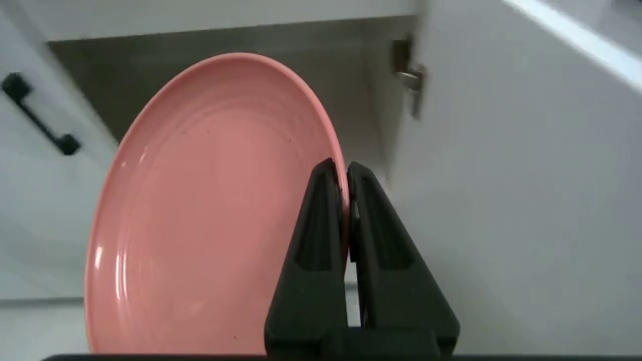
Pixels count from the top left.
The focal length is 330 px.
the pink plate seen at (211, 201) camera range	168 mm
the metal hinge seen at (406, 75)–the pink plate seen at (211, 201) distance	247 mm
distance from camera to the metal hinge seen at (406, 75)	331 mm
front-most of pixel (44, 271), pixel (618, 233)	pixel (618, 233)
pixel (154, 301) depth	173 mm
farther one between pixel (147, 79) and pixel (154, 177)	pixel (147, 79)
camera range to pixel (24, 53)	310 mm
depth reading for pixel (417, 69)	321 mm
